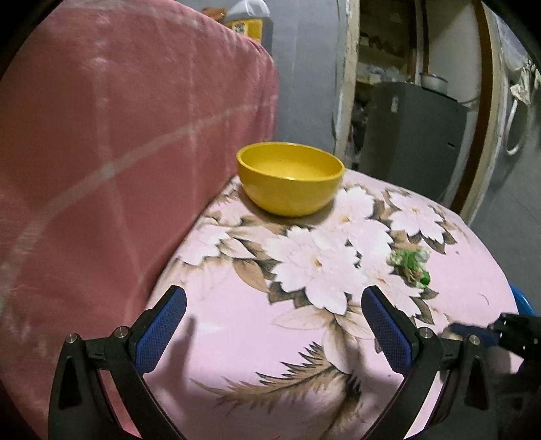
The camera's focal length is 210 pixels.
* **the spot at (248, 304) distance from lens (cm):** 14.8
* **farther object (the spot at (447, 239) | the spot at (173, 370)):** spot at (447, 239)
* **the spot at (257, 158) observed depth (cm):** 29.3
* **camera-to-spot at (335, 278) distance (cm):** 18.5
* **range to the spot at (175, 126) (cm):** 14.6
* **viewer distance to the spot at (379, 70) (cm):** 131.2
* **dist the spot at (248, 304) to the spot at (379, 70) (cm):** 217.5
